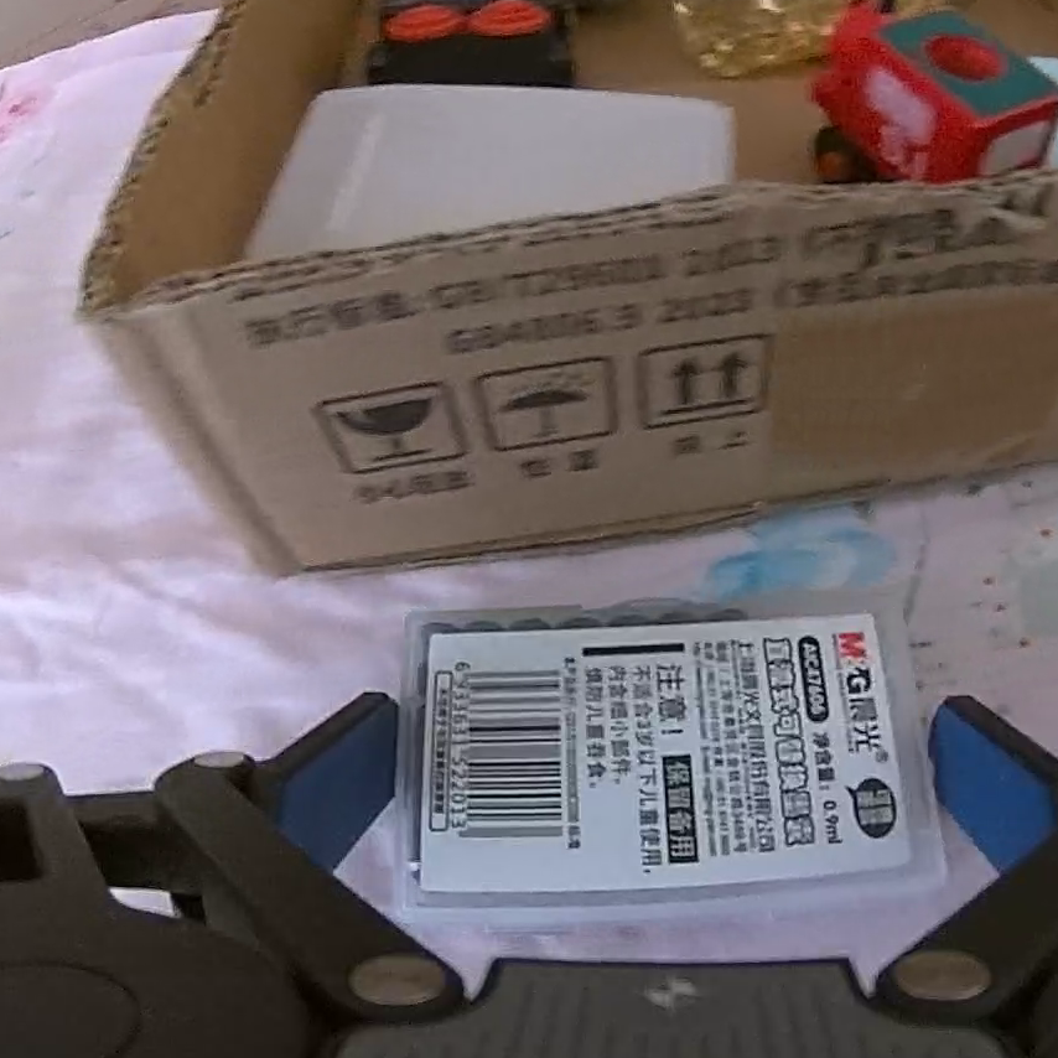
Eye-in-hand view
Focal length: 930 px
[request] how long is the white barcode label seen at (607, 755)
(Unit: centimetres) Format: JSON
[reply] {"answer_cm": 7.8}
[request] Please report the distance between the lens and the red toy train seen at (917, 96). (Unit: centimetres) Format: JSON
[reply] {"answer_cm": 16.2}
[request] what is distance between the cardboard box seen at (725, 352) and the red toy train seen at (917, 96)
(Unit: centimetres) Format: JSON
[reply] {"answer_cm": 7.3}
